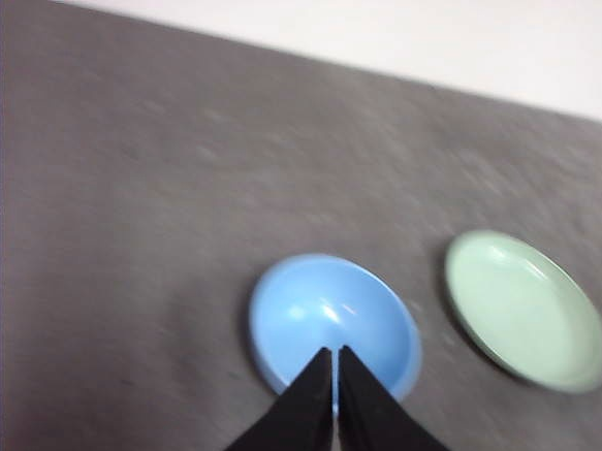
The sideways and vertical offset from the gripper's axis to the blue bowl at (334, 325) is 3 millimeters to the left and 135 millimeters down.
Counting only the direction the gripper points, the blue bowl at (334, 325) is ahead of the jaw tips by 254 millimeters.
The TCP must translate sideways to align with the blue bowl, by 3 millimeters to the left.
